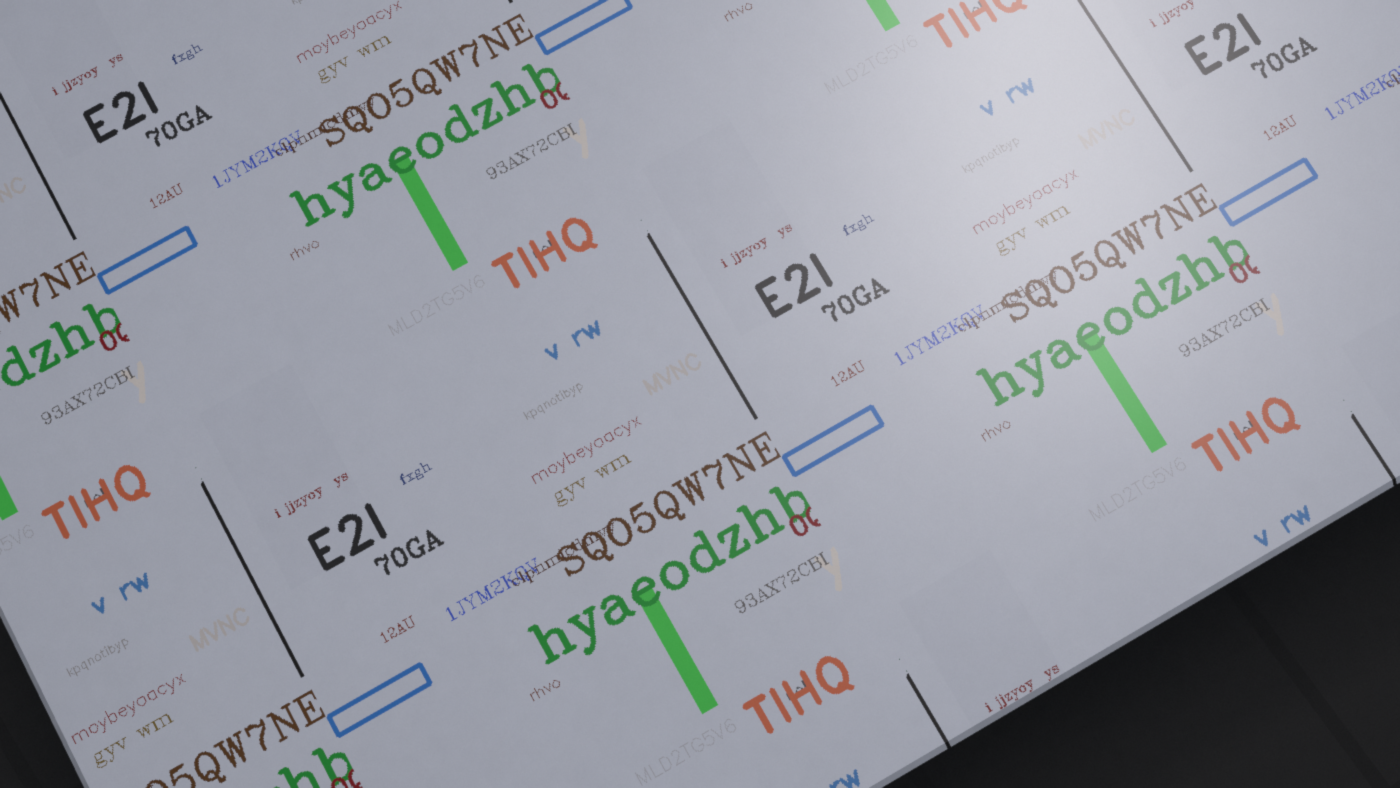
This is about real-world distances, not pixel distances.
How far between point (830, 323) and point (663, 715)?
53 mm

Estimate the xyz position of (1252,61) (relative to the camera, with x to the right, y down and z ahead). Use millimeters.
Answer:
(72, -43, 237)

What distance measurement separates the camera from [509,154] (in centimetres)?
23.7

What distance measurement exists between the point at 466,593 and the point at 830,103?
0.078m

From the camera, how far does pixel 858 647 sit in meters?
0.224

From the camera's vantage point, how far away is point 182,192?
0.237 m

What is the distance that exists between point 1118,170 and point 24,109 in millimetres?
143

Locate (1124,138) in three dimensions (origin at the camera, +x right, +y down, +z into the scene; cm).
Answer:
(5.5, -3.3, 23.5)

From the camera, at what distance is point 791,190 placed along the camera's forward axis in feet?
0.772

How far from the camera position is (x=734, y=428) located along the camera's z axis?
0.753 feet

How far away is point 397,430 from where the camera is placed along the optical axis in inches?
9.07

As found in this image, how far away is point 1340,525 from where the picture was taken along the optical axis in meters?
0.283

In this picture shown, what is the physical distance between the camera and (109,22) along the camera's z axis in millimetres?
242

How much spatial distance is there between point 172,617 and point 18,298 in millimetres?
47

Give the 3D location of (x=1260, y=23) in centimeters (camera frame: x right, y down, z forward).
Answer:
(7.3, -4.8, 23.8)

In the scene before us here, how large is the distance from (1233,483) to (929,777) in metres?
0.076

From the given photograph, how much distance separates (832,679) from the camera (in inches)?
8.78

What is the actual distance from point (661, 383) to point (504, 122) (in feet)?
0.133
